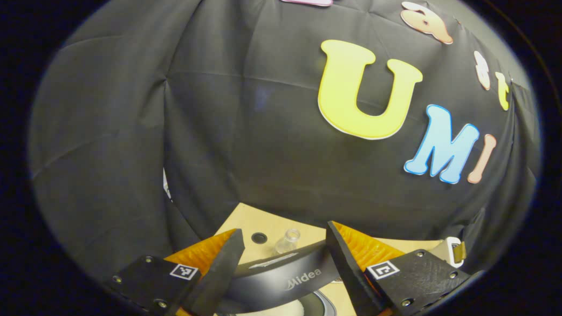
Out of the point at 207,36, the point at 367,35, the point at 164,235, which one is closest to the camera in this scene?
the point at 367,35

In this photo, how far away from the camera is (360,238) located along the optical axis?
11.1cm

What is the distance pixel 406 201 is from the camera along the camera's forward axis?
0.608 m

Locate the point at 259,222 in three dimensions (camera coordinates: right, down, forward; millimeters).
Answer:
(-89, 306, 663)

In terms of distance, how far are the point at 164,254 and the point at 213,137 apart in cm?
82.8

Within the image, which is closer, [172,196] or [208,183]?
[208,183]

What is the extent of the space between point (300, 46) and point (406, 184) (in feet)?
2.354

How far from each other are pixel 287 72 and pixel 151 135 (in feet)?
1.837

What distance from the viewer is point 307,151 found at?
22.62 inches

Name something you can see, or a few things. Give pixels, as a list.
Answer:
- cooker (279, 289)
- small clear bottle (288, 241)

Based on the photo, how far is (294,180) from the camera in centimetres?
63.5

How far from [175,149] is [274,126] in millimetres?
440

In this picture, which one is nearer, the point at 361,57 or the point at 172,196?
the point at 361,57

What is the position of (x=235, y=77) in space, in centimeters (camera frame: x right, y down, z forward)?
(-15.0, -29.7, 49.5)

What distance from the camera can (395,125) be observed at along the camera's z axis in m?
0.478

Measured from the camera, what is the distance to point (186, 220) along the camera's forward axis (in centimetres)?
85.8

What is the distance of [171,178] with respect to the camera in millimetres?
727

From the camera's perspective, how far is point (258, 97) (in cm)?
51.8
